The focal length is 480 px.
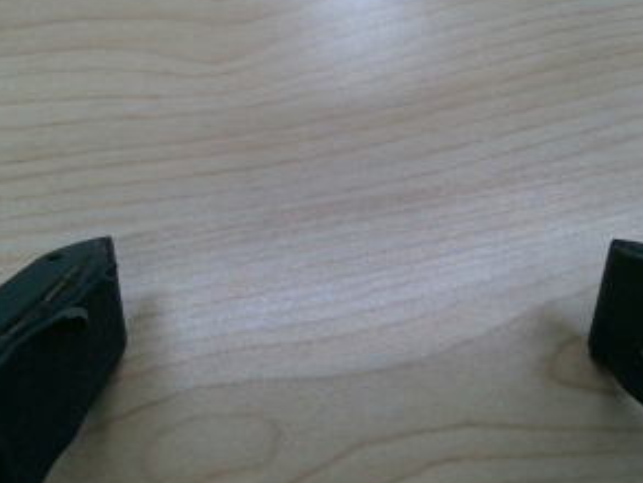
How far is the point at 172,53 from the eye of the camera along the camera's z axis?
5.06 inches

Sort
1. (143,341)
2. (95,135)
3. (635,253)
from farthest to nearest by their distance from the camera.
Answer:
1. (95,135)
2. (143,341)
3. (635,253)

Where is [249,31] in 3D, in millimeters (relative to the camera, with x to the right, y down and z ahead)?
(-20, -58, 132)

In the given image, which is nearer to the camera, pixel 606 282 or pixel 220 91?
pixel 606 282

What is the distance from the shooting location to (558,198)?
0.112 m

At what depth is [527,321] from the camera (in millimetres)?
100

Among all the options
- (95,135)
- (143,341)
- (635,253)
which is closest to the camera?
(635,253)

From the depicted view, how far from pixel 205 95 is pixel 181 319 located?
59mm

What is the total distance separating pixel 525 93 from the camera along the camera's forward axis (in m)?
0.124

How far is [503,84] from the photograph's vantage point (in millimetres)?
125

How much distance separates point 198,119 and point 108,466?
0.080m

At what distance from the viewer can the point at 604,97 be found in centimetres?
12.4

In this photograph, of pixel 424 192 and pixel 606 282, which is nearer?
pixel 606 282

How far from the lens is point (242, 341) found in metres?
0.097

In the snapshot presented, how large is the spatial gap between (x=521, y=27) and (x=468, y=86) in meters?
0.027

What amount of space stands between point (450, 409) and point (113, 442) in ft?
0.215

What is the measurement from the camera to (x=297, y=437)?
0.090m

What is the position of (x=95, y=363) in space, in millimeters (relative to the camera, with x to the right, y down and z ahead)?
(-37, 20, 76)

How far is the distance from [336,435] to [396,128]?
0.239ft

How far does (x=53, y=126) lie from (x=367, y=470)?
0.359ft

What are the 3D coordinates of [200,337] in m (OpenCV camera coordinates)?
(-0.025, 0.020, 0.098)

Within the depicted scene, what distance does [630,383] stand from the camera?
0.260ft

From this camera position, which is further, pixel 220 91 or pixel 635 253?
pixel 220 91
